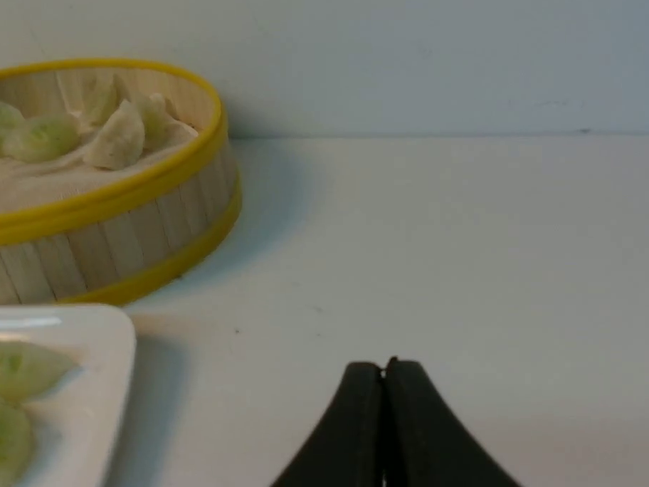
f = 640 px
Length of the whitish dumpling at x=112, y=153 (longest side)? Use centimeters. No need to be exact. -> I make the whitish dumpling at x=112, y=153 about 5 cm.
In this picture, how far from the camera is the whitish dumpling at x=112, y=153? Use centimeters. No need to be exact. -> It's about 49 cm away.
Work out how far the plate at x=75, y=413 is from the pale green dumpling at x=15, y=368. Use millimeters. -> Roughly 43 mm in a straight line.
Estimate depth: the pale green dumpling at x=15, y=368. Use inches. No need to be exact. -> Looks like 13 in.
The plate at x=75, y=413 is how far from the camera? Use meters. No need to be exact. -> Estimated at 0.32 m.
